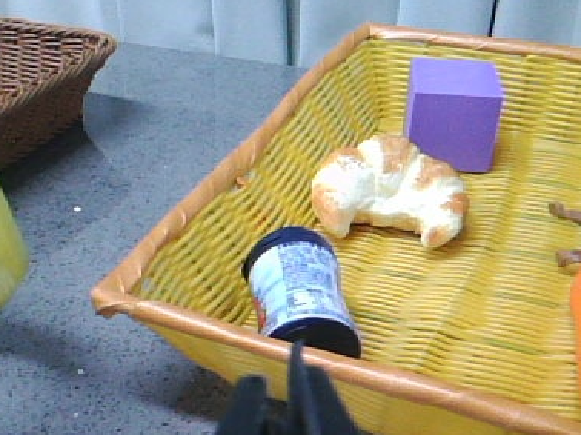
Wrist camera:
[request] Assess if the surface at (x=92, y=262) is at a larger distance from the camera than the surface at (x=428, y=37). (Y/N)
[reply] N
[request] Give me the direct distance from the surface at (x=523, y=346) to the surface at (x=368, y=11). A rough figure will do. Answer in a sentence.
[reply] The real-world distance between the surface at (x=523, y=346) and the surface at (x=368, y=11) is approximately 17 inches.
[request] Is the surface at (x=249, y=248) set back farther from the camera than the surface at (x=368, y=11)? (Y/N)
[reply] N
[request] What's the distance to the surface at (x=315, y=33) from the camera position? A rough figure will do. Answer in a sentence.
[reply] The surface at (x=315, y=33) has a depth from the camera of 30 inches.
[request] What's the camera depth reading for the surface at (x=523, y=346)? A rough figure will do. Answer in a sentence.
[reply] The depth of the surface at (x=523, y=346) is 16 inches.
